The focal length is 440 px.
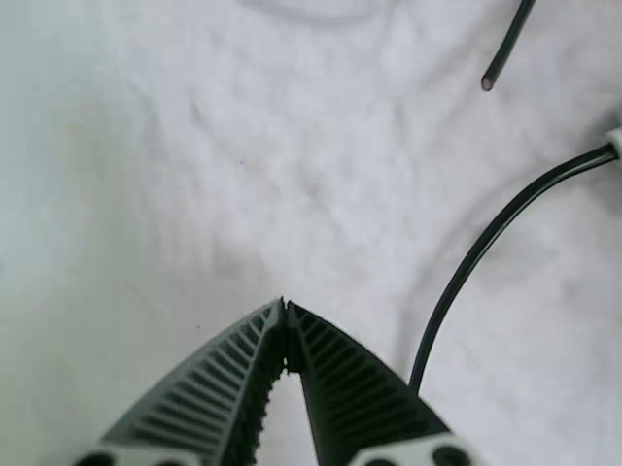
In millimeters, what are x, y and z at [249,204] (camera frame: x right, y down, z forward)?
(-23, -11, 162)

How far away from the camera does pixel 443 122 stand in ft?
0.48

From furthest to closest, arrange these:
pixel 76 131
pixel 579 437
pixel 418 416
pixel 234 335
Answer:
pixel 76 131
pixel 579 437
pixel 234 335
pixel 418 416

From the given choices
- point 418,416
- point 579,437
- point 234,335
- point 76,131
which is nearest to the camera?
point 418,416

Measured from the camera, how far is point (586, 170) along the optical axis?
137mm

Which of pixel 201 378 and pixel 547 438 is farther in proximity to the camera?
pixel 547 438

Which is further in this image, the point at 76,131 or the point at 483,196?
the point at 76,131

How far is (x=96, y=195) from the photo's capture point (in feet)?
0.57

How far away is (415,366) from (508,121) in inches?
3.38

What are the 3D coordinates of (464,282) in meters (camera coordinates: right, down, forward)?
(0.050, 0.016, 0.145)

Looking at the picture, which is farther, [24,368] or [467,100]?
[24,368]

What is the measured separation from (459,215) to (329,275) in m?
0.05

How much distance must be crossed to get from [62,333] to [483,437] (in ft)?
0.53

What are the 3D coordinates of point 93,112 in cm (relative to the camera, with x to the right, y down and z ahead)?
(-8.7, -4.8, 17.6)

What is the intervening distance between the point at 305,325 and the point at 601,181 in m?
0.10

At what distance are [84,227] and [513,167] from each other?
0.528ft

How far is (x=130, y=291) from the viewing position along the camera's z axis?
0.563ft

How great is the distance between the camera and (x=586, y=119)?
5.40 inches

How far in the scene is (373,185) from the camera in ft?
0.50

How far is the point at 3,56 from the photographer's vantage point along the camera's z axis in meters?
0.19

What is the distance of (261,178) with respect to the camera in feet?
0.53

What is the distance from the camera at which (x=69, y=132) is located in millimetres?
178

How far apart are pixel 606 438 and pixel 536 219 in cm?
7.1
